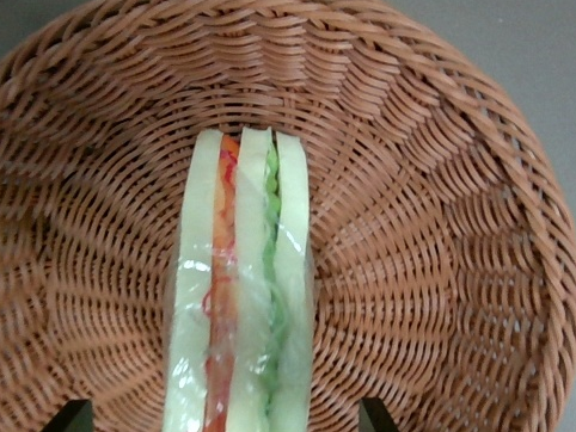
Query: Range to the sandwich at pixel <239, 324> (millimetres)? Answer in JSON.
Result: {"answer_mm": 175}
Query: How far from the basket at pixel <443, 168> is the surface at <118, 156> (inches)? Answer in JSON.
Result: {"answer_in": 6}
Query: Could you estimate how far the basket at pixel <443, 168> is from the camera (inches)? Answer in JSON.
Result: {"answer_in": 8}
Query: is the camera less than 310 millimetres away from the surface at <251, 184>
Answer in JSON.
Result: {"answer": true}
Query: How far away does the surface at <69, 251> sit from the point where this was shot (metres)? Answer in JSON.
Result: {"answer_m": 0.23}
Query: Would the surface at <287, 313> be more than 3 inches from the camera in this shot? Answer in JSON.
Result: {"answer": true}
